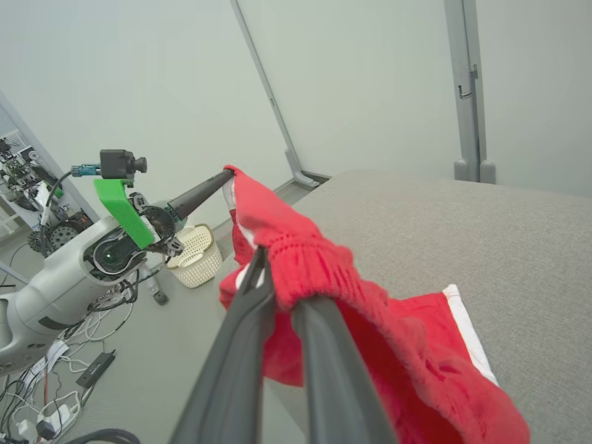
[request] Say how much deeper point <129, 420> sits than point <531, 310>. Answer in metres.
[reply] Point <129, 420> sits 0.500 meters further back.
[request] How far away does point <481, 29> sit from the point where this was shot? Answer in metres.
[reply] 0.649 meters, roughly.
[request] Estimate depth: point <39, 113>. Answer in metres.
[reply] The depth is 0.908 meters.
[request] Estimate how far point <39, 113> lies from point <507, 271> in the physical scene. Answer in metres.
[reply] Close to 1.270 meters.
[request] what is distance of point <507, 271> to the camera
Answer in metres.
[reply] Estimated at 0.352 meters.
